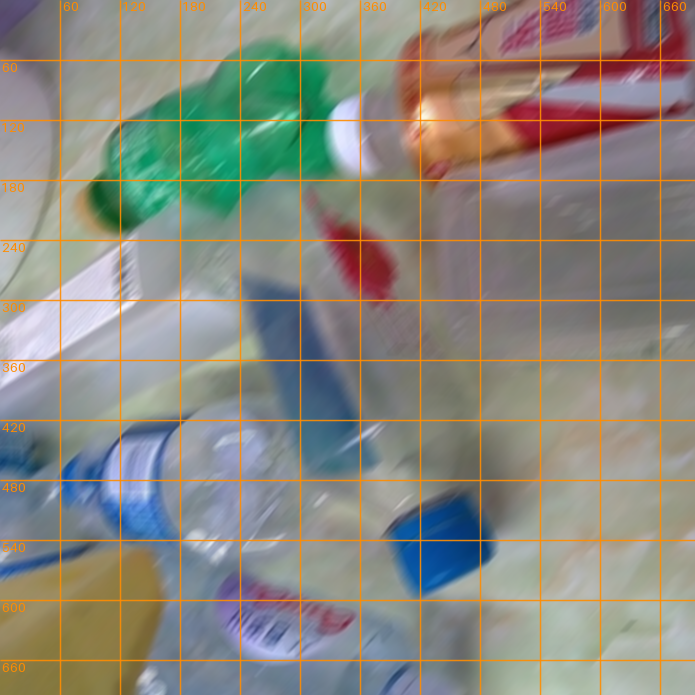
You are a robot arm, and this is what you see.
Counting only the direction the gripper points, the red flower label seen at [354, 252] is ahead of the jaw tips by 13 cm.
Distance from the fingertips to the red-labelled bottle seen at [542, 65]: 14 cm.
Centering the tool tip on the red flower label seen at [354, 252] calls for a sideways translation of 3 cm left.
